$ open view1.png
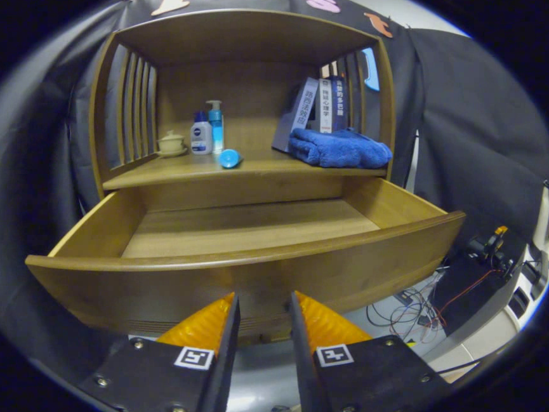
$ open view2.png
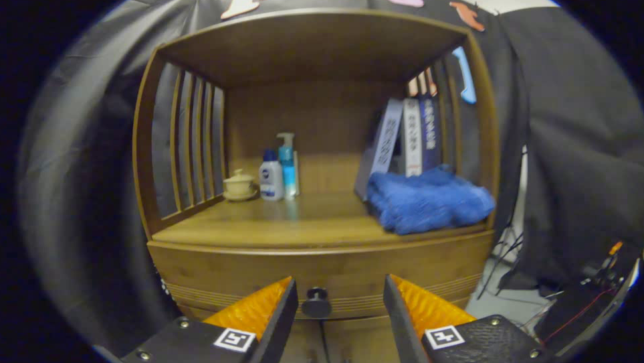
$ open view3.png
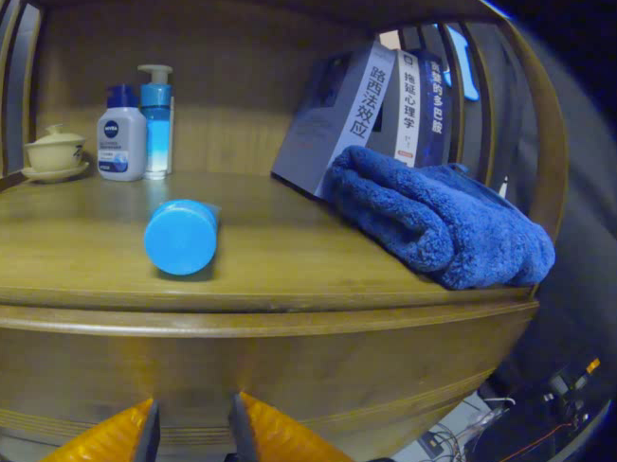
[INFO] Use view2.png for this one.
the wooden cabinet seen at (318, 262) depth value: 24.2 centimeters
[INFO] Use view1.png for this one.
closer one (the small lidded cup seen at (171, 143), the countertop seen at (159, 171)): the countertop
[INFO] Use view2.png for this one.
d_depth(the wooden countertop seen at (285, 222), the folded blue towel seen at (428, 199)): 9.4 centimeters
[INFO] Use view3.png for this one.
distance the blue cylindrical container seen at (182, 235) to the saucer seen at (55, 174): 28.5 centimeters
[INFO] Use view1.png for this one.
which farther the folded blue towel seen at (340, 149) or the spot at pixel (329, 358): the folded blue towel seen at (340, 149)
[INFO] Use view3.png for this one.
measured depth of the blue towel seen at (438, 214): 17.9 centimeters
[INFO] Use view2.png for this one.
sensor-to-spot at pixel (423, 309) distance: 8.5 centimeters
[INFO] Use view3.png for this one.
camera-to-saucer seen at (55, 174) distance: 26.4 centimeters
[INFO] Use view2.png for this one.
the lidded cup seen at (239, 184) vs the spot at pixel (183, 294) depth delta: 25.5 centimeters
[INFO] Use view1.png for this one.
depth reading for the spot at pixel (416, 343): 57.3 centimeters
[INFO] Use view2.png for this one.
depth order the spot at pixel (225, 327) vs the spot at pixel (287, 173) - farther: the spot at pixel (287, 173)
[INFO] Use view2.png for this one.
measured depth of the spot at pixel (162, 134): 52.7 centimeters
